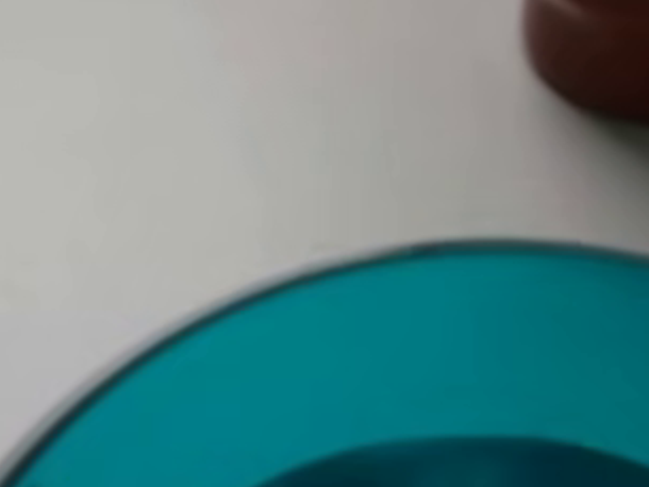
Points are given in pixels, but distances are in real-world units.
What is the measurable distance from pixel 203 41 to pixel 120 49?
17 millimetres

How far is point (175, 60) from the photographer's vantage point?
272 millimetres

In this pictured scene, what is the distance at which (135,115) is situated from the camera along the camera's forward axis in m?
0.259

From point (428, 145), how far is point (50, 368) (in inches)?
3.24

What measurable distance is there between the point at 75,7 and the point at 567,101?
10.8 cm

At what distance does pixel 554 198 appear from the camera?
0.235 m

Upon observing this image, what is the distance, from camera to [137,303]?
0.732 ft

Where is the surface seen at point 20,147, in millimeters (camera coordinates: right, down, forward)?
(-57, -18, 254)

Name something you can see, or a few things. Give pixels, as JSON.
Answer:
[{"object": "cup", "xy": [488, 471]}]

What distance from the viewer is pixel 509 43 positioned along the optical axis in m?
0.270

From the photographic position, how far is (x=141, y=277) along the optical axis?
22.8 cm

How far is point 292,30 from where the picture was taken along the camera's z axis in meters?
0.278

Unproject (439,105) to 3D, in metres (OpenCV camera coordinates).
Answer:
(0.023, -0.027, 0.257)

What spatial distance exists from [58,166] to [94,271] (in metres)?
0.029

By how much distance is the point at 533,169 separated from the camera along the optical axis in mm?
242
